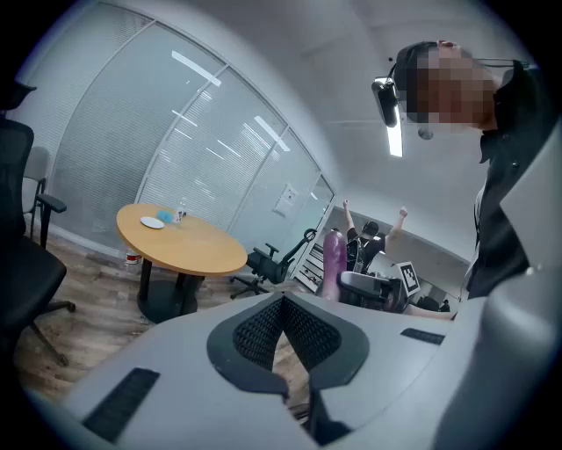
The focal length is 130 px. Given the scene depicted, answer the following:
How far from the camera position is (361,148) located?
2.55 m

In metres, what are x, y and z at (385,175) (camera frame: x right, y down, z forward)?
(2.584, -1.236, 2.709)

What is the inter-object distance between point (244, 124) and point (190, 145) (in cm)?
66.0

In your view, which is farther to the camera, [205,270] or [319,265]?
[319,265]

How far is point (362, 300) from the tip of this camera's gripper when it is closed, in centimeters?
18.8

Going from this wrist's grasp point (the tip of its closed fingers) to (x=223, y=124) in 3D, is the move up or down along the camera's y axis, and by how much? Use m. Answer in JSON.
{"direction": "up", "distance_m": 1.152}

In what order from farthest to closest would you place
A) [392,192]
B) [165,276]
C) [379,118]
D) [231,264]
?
[392,192] → [379,118] → [165,276] → [231,264]

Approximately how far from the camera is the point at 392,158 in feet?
7.33

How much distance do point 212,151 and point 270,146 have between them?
75.4 centimetres

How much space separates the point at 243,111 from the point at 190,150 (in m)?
0.76

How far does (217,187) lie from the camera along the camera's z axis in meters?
1.42

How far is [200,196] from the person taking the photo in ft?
4.36

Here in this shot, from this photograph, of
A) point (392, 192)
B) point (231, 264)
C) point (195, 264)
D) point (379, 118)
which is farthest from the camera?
point (392, 192)

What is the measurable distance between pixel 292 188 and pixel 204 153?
1.41 metres

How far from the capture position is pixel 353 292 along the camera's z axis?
0.603 feet

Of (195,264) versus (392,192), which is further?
(392,192)

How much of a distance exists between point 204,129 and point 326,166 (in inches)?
88.41

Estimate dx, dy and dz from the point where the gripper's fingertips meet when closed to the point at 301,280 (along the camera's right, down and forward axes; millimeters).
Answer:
(493, 1346, 3027)

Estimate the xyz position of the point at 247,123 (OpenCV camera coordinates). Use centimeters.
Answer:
(-40.8, -120.7, 132.8)

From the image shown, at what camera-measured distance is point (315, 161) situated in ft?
7.33

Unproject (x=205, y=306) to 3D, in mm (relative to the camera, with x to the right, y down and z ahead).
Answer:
(-815, 882, 1186)

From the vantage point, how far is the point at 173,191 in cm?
112.4

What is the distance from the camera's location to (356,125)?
196.3cm

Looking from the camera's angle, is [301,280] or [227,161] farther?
[301,280]

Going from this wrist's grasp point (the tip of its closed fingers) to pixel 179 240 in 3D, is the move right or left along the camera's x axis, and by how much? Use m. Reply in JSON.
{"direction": "left", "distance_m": 0.634}

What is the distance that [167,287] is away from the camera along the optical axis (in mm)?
1023

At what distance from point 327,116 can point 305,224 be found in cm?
218.7
